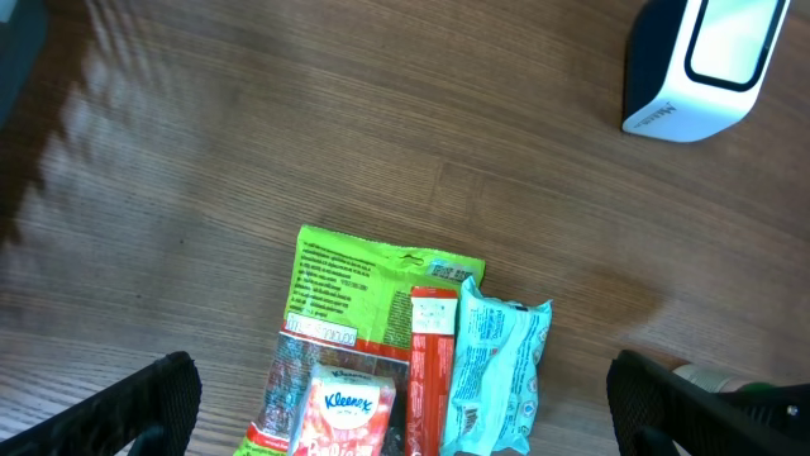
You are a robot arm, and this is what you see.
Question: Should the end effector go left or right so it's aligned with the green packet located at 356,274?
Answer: left

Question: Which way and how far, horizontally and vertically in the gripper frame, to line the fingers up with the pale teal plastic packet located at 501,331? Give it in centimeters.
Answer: It's 6.8 cm right and 12.0 cm down in the gripper's frame.

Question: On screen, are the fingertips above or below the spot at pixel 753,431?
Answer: The fingertips appear above the spot at pixel 753,431 in the image.

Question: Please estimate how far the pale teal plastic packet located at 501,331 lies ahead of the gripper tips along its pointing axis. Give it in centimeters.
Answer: About 15.7 cm along the axis.

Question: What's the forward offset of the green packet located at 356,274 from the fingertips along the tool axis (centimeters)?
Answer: It's 17.2 cm.

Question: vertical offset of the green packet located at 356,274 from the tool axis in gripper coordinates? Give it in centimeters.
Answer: The gripper's vertical error to the green packet located at 356,274, expressed in its own frame, is 8.2 cm down.

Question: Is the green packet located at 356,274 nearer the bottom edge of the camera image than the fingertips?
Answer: No.

